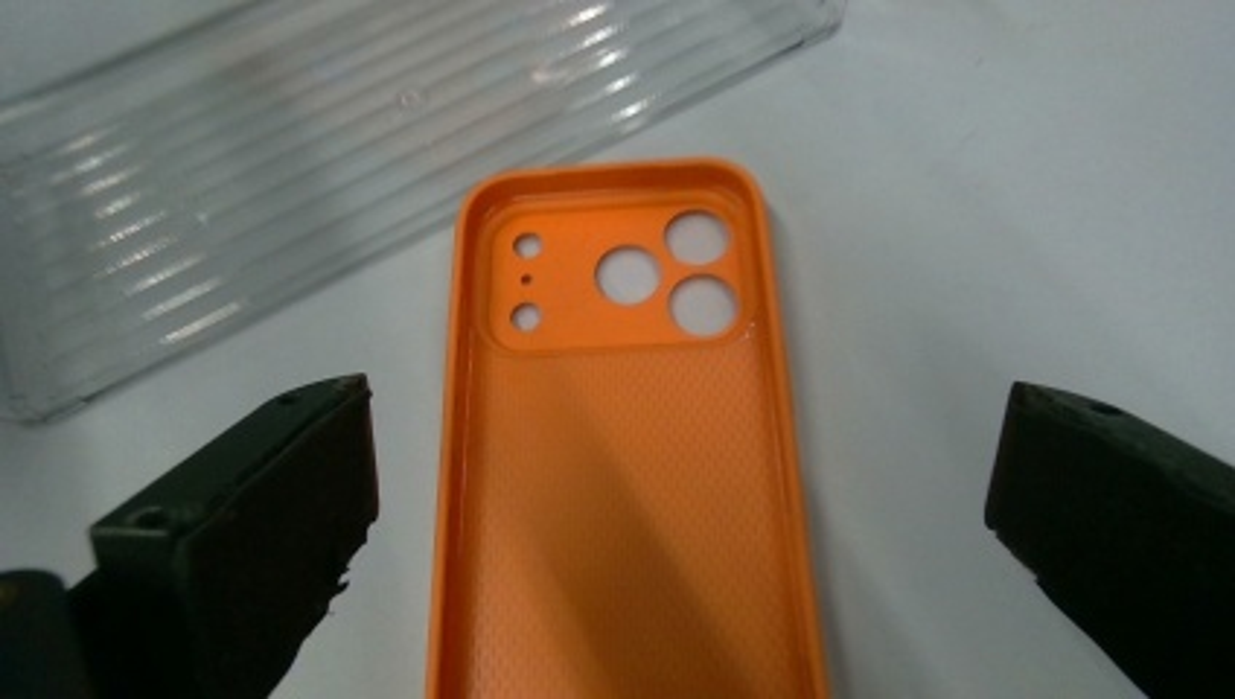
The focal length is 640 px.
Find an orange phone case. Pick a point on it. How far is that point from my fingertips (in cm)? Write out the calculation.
Where the fingertips would meet: at (667, 386), depth ≈ 11.2 cm
Orange phone case: at (627, 482), depth ≈ 14.3 cm
Ahead = object depth − fingertip depth = 14.3 − 11.2 = 3.1 cm
Right of the fingertips ≈ -0.6 cm
Down from the fingertips ≈ 2.3 cm
Straight-line distance = √(ahead² + right² + down²) = √(3.1² + (-0.6)² + 2.3²) = 3.9 cm
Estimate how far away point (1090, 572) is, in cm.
7.5
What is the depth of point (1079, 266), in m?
0.157
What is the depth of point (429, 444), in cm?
15.1
